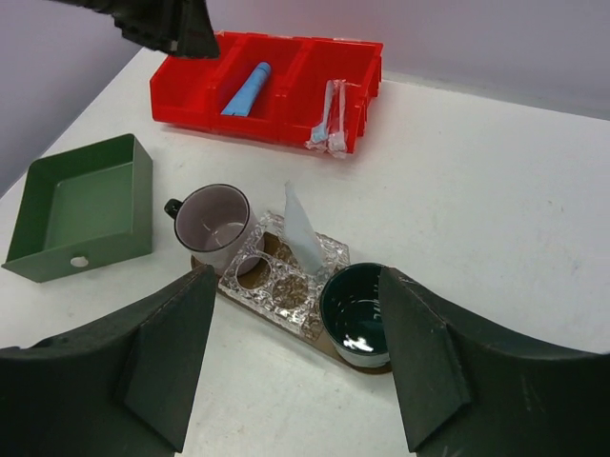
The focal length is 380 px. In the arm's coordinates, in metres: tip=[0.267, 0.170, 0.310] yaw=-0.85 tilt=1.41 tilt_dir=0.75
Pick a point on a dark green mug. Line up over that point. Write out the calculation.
Dark green mug: pixel (350, 311)
Where the gripper would land: (349, 387)
Gap right in the image ≈ 0.007 m
Gap up in the image ≈ 0.074 m
Image right, in the arm's axes = (cos(yaw), sin(yaw)) = (cos(-0.85), sin(-0.85)) = (0.660, -0.751)
Image up, in the arm's axes = (-sin(yaw), cos(yaw)) = (0.751, 0.660)
Move = gap right · image right + gap up · image up = 0.007 · (0.660, -0.751) + 0.074 · (0.751, 0.660) = (0.060, 0.044) m
New position = tip + move = (0.267, 0.170) + (0.060, 0.044) = (0.327, 0.214) m
Distance to move = √(0.060² + 0.044²) = 0.074 m
Already lined up (within 0.02 m)? 0.074 ≥ 0.02, so no
